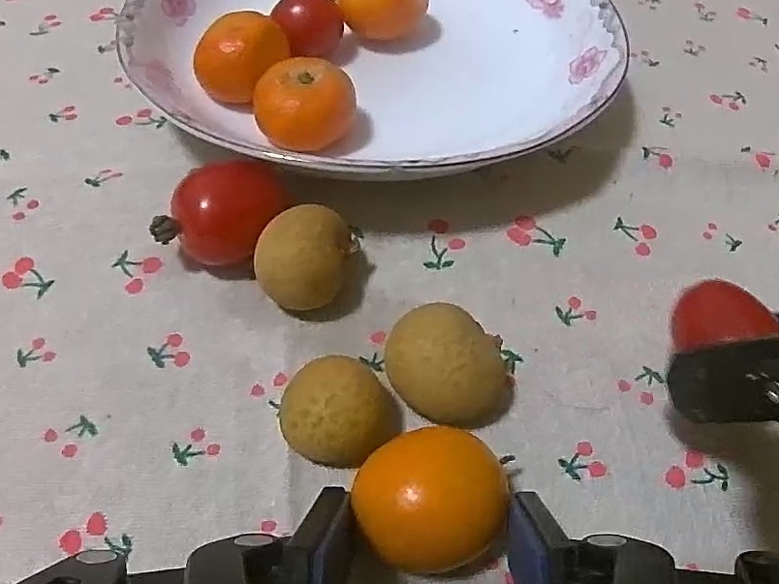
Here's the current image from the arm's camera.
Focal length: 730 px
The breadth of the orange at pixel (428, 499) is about 3.2 centimeters.
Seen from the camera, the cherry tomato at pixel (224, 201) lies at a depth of 19.2 centimeters.
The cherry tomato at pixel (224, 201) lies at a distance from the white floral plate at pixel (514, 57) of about 14.2 centimeters.
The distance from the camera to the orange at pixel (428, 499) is 14.5 centimeters.
